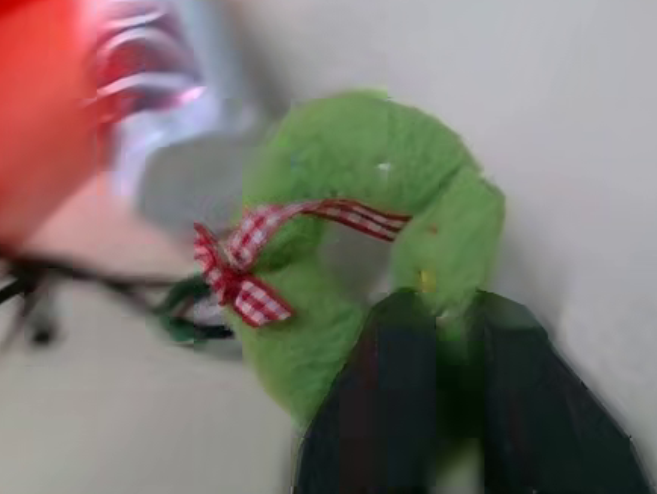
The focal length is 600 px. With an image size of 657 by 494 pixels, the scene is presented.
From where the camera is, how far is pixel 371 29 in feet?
0.663

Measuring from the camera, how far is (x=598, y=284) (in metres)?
0.133

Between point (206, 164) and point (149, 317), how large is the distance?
0.116 feet

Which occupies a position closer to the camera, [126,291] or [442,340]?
[442,340]

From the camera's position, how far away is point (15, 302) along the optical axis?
13.8 centimetres

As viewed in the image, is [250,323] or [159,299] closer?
[250,323]

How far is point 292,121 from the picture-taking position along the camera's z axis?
0.373 ft

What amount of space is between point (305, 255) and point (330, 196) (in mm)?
11

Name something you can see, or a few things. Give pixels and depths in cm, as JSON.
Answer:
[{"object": "green disc", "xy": [365, 225], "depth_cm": 10.8}]

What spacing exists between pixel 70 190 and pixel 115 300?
4.1 cm

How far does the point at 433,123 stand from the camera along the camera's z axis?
109 mm

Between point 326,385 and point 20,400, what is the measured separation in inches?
2.73

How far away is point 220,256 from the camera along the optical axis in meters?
0.105

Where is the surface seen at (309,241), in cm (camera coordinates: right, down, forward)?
(-0.3, -0.1, 10.6)

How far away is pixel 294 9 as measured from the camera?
21.0cm

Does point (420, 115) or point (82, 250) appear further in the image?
point (82, 250)

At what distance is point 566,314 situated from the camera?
0.418 ft

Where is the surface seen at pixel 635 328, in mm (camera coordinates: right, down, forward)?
(67, 18, 125)
